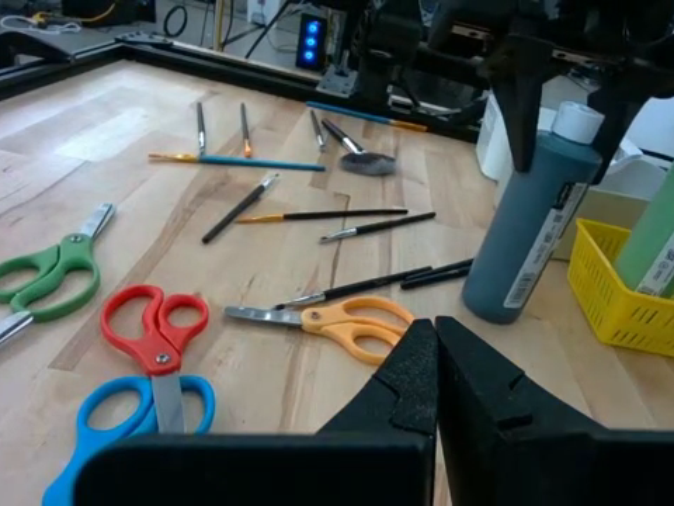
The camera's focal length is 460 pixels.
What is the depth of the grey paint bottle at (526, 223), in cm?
31.0
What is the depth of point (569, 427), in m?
0.058
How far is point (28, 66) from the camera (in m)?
0.509
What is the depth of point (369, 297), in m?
0.324
